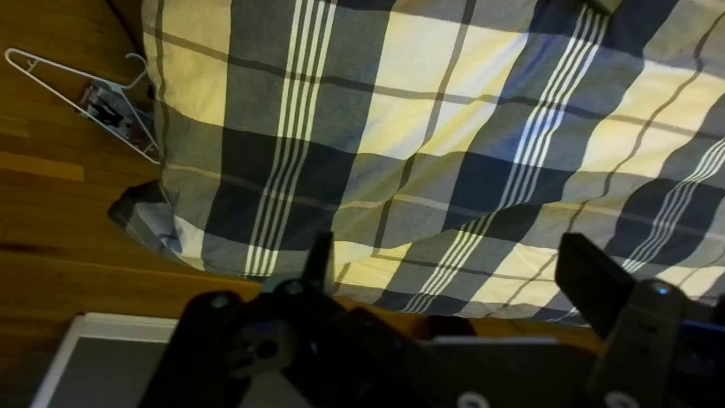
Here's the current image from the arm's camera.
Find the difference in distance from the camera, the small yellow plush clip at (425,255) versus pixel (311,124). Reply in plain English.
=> I can't spot any small yellow plush clip.
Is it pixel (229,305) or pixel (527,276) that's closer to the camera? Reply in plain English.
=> Pretty sure it's pixel (229,305).
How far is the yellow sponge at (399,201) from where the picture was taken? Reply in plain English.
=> I can't tell, because I don't see any yellow sponge.
